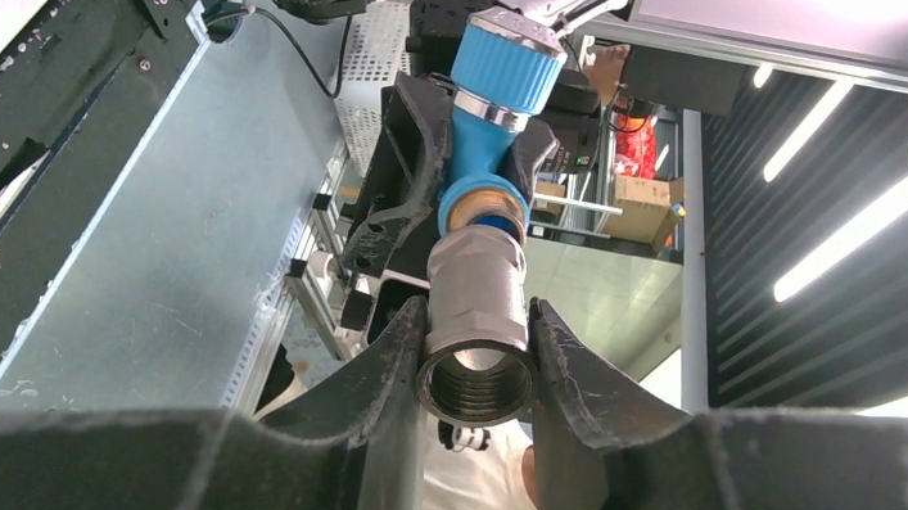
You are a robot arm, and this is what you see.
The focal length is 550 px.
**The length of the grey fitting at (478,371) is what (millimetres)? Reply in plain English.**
The longest measurement of the grey fitting at (478,371) is around 48 mm.

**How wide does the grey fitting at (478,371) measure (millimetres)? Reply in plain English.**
To grasp the grey fitting at (478,371), the gripper must open about 21 mm.

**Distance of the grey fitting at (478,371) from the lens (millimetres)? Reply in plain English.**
The scene depth at the grey fitting at (478,371) is 122 mm.

